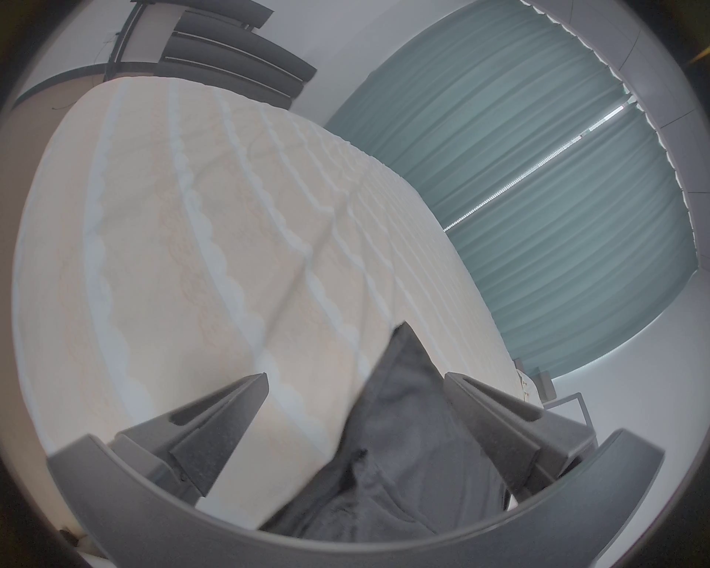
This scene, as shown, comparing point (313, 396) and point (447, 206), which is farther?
point (447, 206)

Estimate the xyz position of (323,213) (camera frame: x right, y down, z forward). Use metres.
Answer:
(-0.039, -0.090, 0.234)

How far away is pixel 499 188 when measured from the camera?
109.7 centimetres

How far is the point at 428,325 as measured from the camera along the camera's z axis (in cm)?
29.8

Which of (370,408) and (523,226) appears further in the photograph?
(523,226)

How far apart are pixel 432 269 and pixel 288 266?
39.7 centimetres

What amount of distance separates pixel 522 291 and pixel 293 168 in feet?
5.481

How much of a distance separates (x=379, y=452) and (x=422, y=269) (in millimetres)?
355

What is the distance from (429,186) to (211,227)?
1.637 m

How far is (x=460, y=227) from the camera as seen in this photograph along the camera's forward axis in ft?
4.389

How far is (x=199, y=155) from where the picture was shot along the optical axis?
0.135 metres

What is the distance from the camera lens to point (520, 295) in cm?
118.9

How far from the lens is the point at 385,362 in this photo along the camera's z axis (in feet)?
0.606

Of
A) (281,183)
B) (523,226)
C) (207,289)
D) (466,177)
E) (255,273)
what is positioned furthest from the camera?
(466,177)

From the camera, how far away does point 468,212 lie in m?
1.274

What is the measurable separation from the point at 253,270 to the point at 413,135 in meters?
1.828

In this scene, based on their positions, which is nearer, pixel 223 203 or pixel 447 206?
pixel 223 203

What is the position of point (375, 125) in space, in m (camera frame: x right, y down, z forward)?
(0.204, -1.504, 1.488)

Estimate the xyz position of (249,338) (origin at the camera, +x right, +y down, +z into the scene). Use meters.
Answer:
(-0.064, 0.033, 0.106)

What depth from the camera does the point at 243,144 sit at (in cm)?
18.9

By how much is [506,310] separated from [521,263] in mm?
382

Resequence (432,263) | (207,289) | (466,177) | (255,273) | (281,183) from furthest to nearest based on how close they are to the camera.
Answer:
1. (466,177)
2. (432,263)
3. (281,183)
4. (255,273)
5. (207,289)

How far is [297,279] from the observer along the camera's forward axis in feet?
0.511
